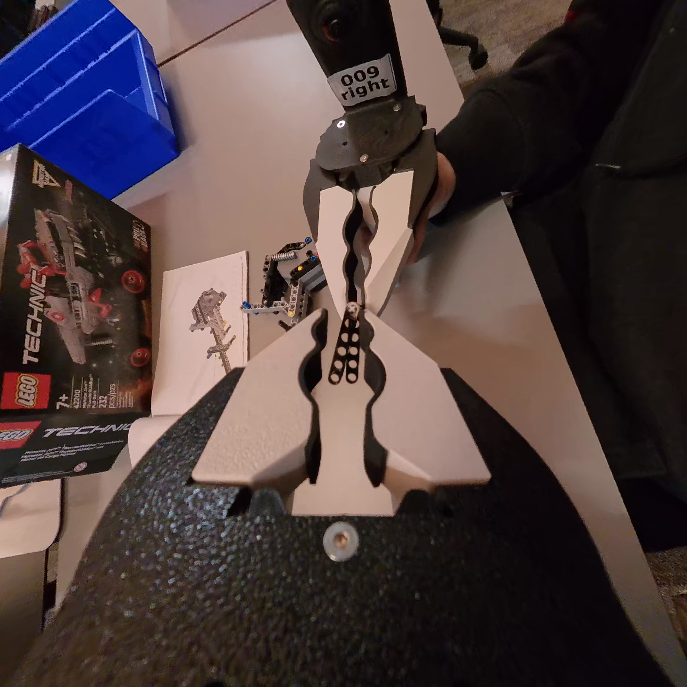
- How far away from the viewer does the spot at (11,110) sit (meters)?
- 0.454 m or so.
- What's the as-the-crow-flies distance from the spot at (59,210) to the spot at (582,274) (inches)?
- Around 20.0 in.
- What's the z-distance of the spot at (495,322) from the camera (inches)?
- 10.3 in.
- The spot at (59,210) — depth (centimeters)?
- Close to 29.8 cm.
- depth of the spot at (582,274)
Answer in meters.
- Around 0.247 m.
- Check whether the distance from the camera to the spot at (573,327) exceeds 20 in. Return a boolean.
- false
